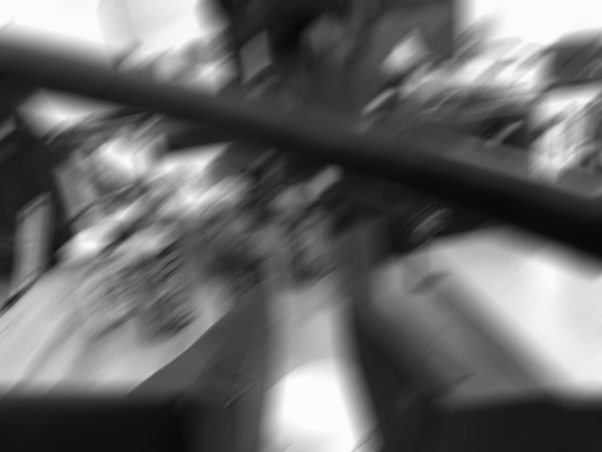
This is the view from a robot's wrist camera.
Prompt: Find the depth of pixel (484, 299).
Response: 36.0 cm

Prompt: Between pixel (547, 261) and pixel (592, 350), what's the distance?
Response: 12.9 cm

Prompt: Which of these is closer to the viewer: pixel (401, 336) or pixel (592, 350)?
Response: pixel (401, 336)

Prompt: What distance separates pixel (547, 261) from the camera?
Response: 40.3 cm

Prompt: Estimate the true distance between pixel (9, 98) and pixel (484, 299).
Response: 71.8 cm

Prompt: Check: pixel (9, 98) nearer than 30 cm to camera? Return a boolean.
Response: false

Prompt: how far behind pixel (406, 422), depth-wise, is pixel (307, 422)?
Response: 10.9 cm

